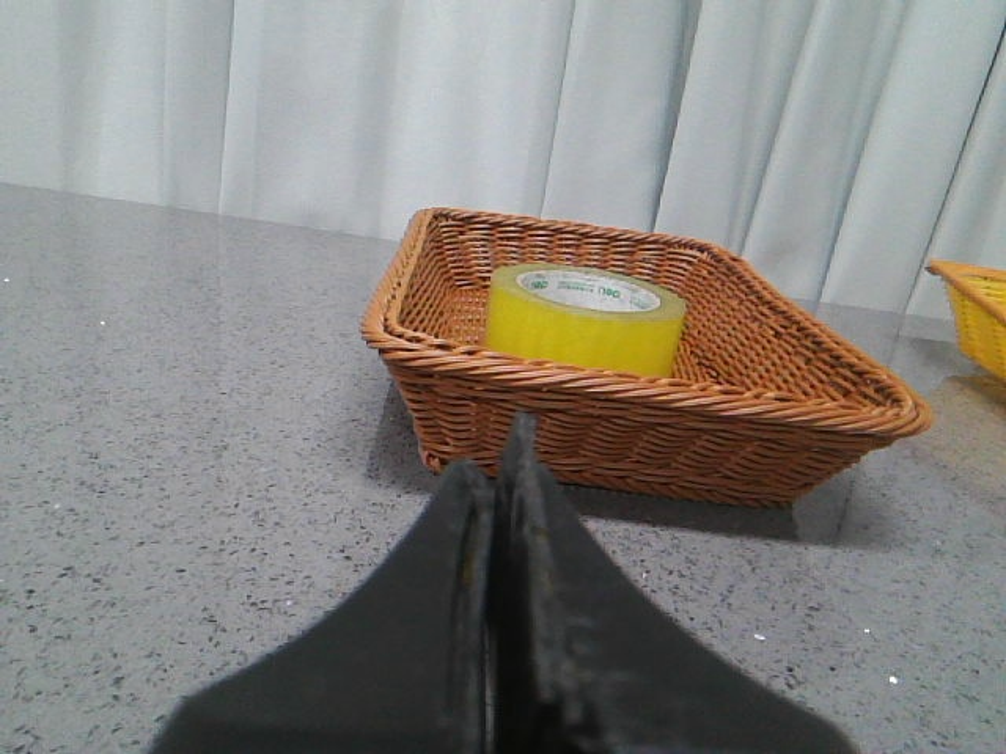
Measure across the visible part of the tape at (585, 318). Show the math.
True size ≈ 10.5 cm
Edge pixels: (489, 302), (681, 332)
Size in the image = √((681 - 489)² + (332 - 302)²) = 194 px
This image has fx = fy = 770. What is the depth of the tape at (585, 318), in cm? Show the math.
Distance = focal length × true size / size in the image = 770 × 10.5 / 194 = 41.7 cm
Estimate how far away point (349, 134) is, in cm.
74.9
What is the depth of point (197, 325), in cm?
47.6
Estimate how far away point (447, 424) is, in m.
0.321
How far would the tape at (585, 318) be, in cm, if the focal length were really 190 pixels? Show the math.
Distance = focal length × true size / size in the image = 190 × 10.5 / 194 = 10.3 cm
